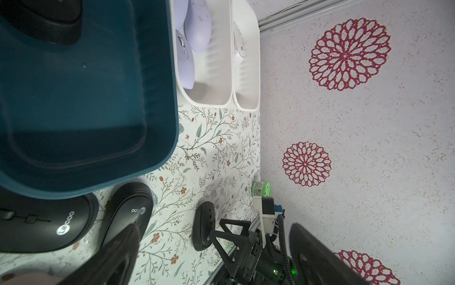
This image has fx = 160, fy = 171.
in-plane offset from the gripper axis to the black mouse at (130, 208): left: 12 cm; down: 9 cm
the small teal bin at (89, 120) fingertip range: 19 cm
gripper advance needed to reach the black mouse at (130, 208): 9 cm
